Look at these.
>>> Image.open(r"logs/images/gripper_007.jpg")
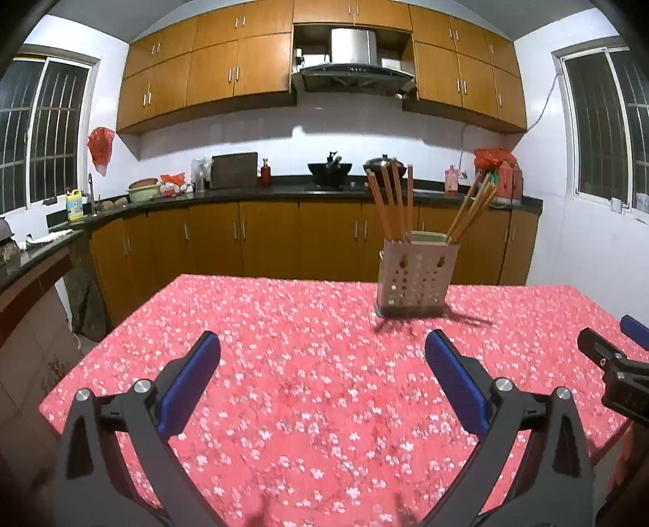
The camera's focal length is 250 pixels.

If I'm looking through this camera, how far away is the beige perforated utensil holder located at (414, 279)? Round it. 0.4 m
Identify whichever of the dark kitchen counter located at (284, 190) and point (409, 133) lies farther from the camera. point (409, 133)
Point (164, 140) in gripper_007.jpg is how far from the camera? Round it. 1.8 m
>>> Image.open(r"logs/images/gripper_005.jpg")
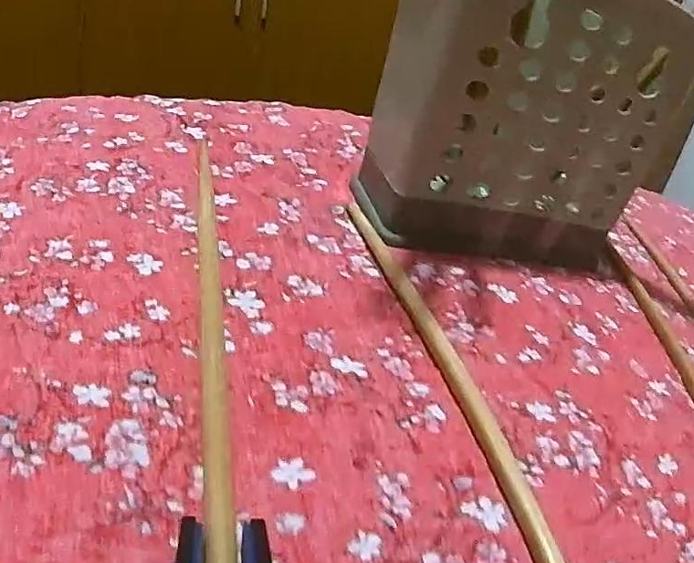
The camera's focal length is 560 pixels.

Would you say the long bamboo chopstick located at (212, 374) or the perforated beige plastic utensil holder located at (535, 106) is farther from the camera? the perforated beige plastic utensil holder
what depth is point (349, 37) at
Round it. 1.3 m
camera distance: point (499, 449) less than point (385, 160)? yes
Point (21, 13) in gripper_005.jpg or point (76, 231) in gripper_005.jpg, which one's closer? point (76, 231) in gripper_005.jpg
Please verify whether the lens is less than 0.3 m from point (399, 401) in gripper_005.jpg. yes
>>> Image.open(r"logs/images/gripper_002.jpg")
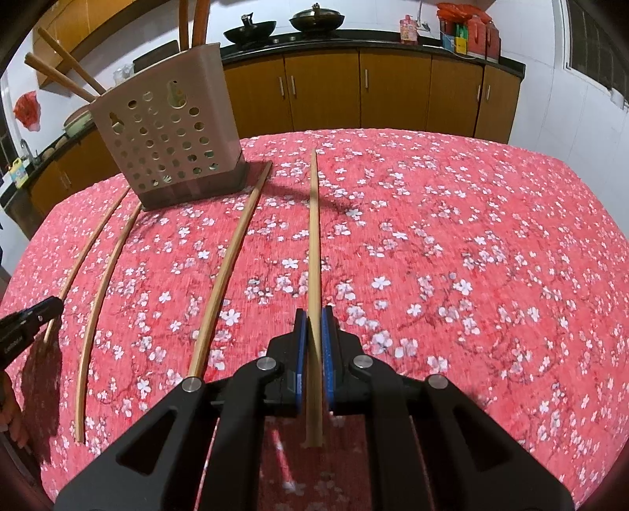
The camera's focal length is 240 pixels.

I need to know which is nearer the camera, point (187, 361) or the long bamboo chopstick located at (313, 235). point (187, 361)
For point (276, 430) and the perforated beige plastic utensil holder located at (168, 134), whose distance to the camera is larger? the perforated beige plastic utensil holder located at (168, 134)
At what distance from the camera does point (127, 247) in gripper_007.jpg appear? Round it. 1.3 m
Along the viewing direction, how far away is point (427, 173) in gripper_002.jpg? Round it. 0.2 m
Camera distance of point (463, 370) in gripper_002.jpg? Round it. 0.1 m
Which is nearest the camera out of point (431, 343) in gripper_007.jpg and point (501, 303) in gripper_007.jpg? point (431, 343) in gripper_007.jpg
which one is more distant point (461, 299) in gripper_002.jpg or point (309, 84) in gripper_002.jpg point (309, 84) in gripper_002.jpg
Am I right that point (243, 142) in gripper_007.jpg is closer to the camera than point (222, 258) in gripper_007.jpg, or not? no
